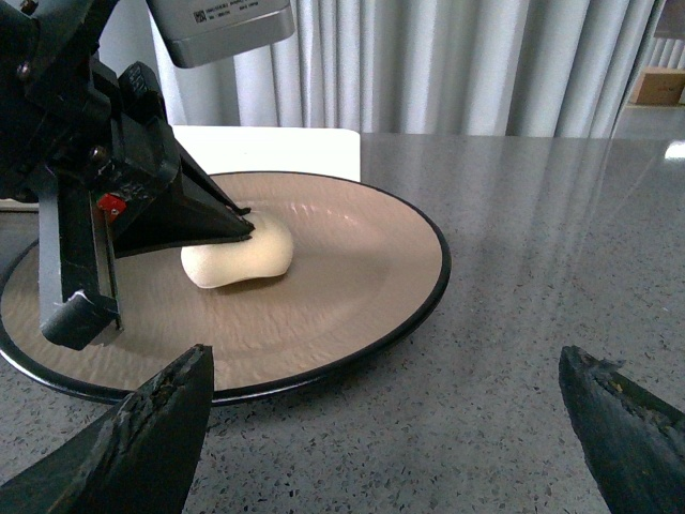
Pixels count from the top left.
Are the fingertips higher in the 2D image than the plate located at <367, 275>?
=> No.
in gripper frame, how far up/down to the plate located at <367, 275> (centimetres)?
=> The up/down offset of the plate located at <367, 275> from the tool axis, in gripper coordinates, is 6.0 cm down.
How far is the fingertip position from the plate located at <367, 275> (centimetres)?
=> The distance from the fingertips to the plate located at <367, 275> is 14.5 cm.
